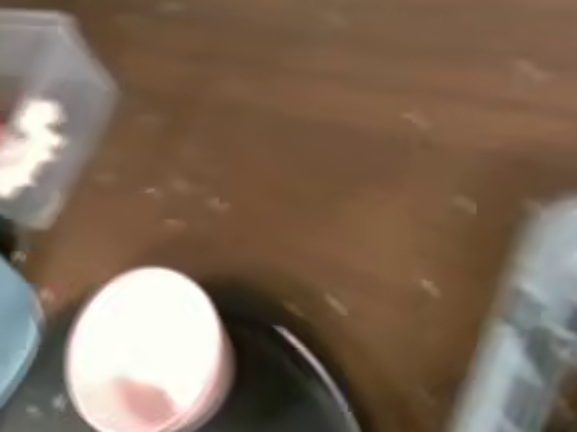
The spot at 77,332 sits 0.460 m from the camera.
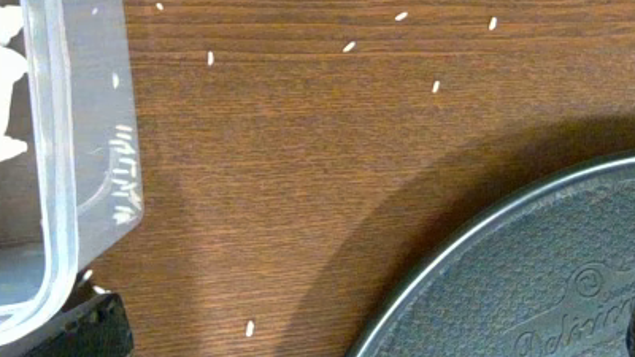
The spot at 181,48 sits 0.231 m from the camera.
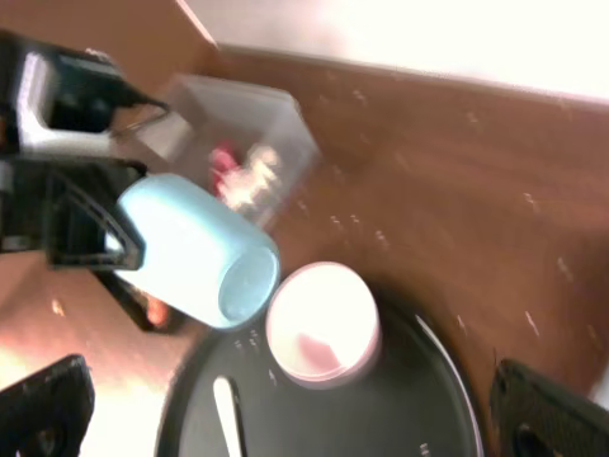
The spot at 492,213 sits 0.442 m from the camera.
